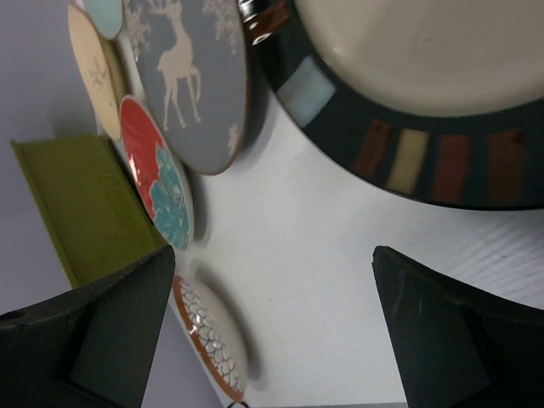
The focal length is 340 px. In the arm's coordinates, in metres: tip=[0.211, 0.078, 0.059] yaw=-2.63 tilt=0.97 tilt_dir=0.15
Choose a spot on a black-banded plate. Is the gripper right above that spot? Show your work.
Black-banded plate: at (408, 102)
Spot straight below the gripper: (377, 206)
Gap right in the picture: about 0.011 m
Gap up in the picture: about 0.061 m
Picture right, in the arm's axes = (cos(yaw), sin(yaw)) = (cos(-2.63), sin(-2.63)) = (-0.872, -0.490)
Picture up, in the arm's axes = (-sin(yaw), cos(yaw)) = (0.490, -0.872)
Move = gap right * picture right + gap up * picture up = 0.011 * (-0.872, -0.490) + 0.061 * (0.490, -0.872) = (0.020, -0.059) m
Goal = tip + move = (0.211, 0.078) + (0.020, -0.059) = (0.231, 0.019) m
Distance to move = sqrt(0.020^2 + (-0.059)^2) = 0.062 m
Lined up (within 0.02 m)? 0.062 >= 0.02, so no
